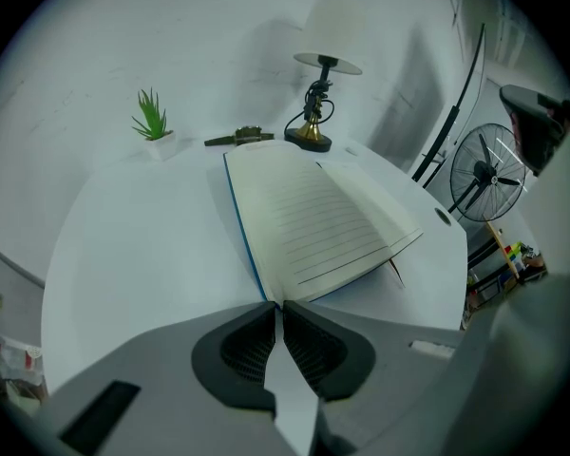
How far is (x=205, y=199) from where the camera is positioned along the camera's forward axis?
18.6cm

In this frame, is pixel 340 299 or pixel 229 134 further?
pixel 229 134

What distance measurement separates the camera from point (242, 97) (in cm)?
27.3

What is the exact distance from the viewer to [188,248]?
13.7cm

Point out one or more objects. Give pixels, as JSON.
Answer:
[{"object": "fan", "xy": [485, 179]}, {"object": "notebook", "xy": [310, 221]}]

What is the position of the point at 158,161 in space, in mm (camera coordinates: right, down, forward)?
(-277, -147, 234)

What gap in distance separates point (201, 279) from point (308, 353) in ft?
0.35

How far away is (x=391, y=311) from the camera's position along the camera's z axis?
121 millimetres

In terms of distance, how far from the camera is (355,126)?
539 mm

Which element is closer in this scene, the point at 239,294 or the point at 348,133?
the point at 239,294

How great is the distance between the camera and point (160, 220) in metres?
0.15

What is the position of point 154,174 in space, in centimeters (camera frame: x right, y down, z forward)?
(-24.8, -10.3, 20.6)

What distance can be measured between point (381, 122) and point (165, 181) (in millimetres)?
982

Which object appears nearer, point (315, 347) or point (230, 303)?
point (315, 347)

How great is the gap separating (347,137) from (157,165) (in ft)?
2.29

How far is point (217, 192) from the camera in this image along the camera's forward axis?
0.20 meters

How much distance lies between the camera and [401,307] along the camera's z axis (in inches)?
4.92

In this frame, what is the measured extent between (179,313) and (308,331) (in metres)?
0.11
